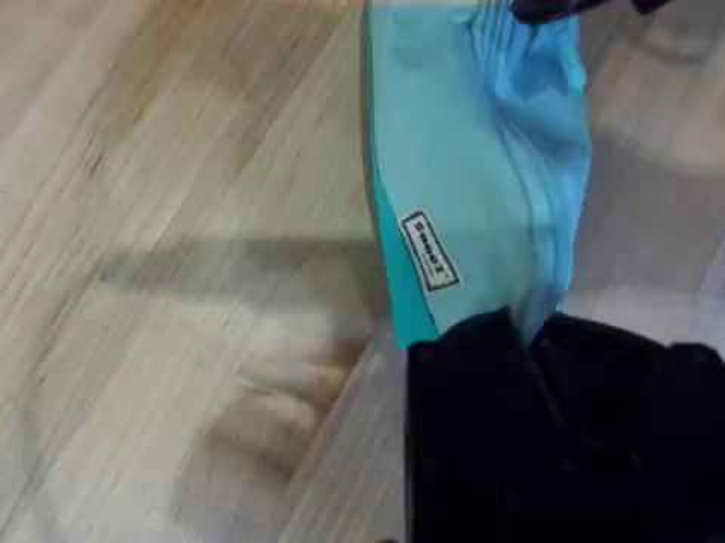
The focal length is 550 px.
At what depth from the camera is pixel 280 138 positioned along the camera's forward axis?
26.3 cm

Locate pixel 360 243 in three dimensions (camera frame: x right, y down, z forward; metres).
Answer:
(-0.001, -0.013, 0.263)

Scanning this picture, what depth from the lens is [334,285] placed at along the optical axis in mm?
260

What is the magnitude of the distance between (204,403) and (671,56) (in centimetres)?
29.7

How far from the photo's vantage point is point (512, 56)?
0.206 m

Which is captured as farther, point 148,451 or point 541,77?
point 148,451

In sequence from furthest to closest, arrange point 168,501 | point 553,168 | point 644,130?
point 644,130
point 168,501
point 553,168

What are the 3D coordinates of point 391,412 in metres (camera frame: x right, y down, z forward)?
(0.014, 0.066, 0.257)

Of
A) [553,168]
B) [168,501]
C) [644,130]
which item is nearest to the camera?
[553,168]

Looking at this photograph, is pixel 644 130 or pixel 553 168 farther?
pixel 644 130

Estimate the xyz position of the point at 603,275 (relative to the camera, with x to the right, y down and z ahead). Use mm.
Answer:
(123, 2, 274)

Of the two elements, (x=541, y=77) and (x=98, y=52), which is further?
(x=98, y=52)

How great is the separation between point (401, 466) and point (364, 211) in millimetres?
122

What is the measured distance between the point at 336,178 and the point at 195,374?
4.36 inches

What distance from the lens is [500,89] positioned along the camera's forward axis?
0.204 metres

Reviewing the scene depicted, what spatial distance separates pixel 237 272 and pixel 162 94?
0.292 ft

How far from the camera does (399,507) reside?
10.00 inches

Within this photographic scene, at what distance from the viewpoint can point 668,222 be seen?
28.0cm

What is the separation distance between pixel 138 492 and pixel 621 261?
254mm

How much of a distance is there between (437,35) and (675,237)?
0.170 metres

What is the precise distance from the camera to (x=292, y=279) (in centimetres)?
25.8

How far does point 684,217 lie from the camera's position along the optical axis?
0.282 meters

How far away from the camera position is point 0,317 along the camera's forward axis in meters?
0.245
